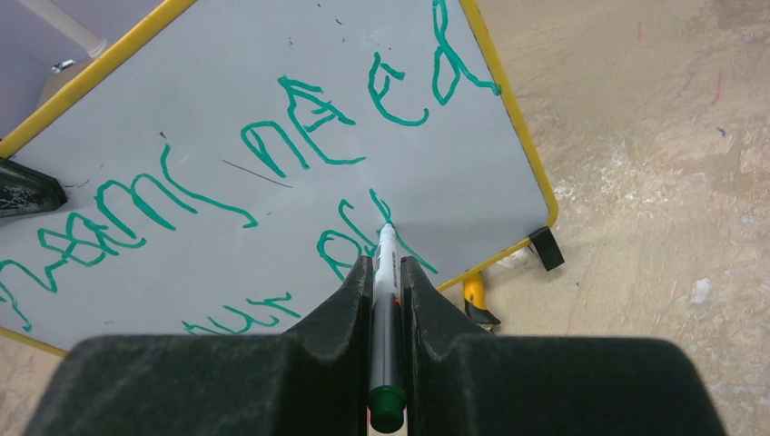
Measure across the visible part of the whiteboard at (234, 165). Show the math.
Physical size: about 21.6 cm
Edges: (59, 180), (529, 140)
Apparent size = sqrt((529 - 59)^2 + (180 - 140)^2) = 472 px
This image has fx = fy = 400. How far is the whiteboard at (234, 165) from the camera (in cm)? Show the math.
Depth = focal length * physical size / apparent size = 400 * 21.6 / 472 = 18.3 cm
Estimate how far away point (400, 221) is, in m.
0.221
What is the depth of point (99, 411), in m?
0.030
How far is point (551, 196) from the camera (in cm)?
23.7
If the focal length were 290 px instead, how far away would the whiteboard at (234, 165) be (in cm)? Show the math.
Depth = focal length * physical size / apparent size = 290 * 21.6 / 472 = 13.3 cm
